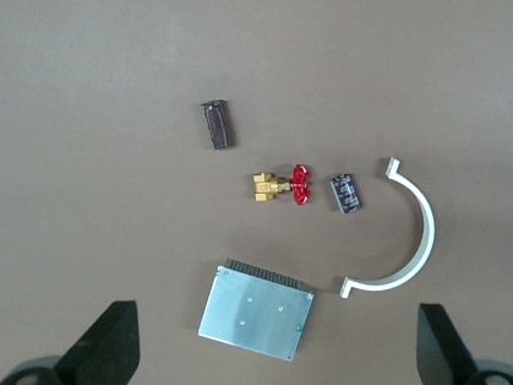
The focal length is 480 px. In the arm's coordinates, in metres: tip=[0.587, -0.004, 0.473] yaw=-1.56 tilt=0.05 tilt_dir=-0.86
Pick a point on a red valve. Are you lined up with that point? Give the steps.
Red valve: at (299, 184)
Where the gripper would land: (286, 178)
Offset right in the picture ≈ 0.016 m
Offset up in the picture ≈ -0.005 m
Picture right, in the arm's axes = (cos(yaw), sin(yaw)) = (cos(-1.56), sin(-1.56)) = (0.011, -1.000)
Picture up, in the arm's axes = (-sin(yaw), cos(yaw)) = (1.000, 0.011)
Move = offset right × picture right + offset up × picture up = 0.016 × (0.011, -1.000) + (-0.005) × (1.000, 0.011) = (-0.005, -0.016) m
New position = tip + move = (0.587, -0.004) + (-0.005, -0.016) = (0.582, -0.020) m
Distance to move = √((-0.005)² + (-0.016)²) = 0.017 m
Lined up (within 0.02 m)? 0.017 < 0.02, so yes
